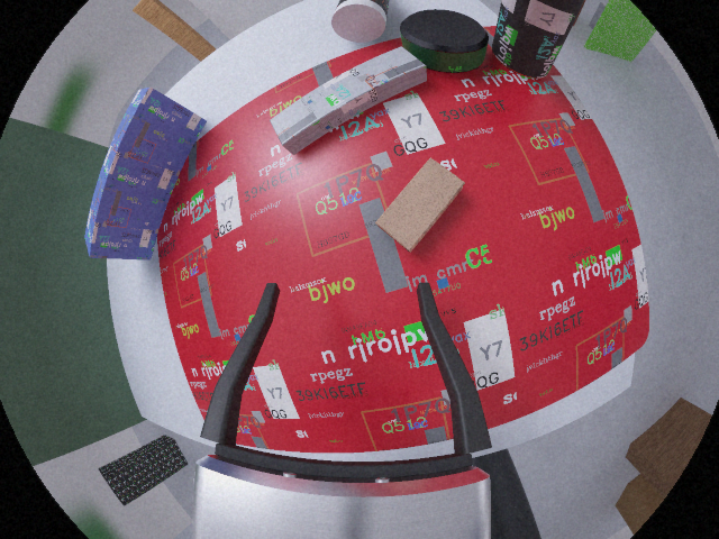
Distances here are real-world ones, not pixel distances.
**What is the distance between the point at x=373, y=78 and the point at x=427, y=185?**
11.0 cm

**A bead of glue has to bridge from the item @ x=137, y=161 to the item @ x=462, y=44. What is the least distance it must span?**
25.9 cm

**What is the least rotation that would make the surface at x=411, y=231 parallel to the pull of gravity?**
90°

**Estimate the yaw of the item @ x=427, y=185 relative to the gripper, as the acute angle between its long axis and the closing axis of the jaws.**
49°

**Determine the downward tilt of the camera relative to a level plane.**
76°

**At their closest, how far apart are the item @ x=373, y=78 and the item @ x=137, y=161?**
14.7 cm

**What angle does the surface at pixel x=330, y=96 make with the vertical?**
90°

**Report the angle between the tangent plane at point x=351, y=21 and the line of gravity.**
0°

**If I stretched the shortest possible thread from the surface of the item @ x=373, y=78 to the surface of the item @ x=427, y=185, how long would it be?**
7.8 cm

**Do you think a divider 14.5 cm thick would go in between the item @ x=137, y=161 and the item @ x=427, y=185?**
Yes

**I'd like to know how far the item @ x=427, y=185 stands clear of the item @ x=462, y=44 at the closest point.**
10.7 cm

